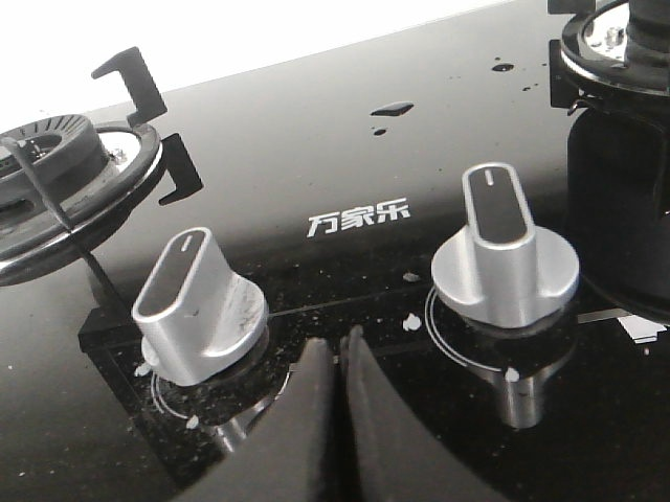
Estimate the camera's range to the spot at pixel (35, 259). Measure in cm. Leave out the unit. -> 28.0
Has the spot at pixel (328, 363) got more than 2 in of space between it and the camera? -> Yes
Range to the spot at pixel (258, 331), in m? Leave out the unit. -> 0.165
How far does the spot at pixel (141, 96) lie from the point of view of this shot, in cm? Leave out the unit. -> 37.8
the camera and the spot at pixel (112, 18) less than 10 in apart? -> No
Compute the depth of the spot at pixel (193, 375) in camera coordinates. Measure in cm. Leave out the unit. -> 15.6
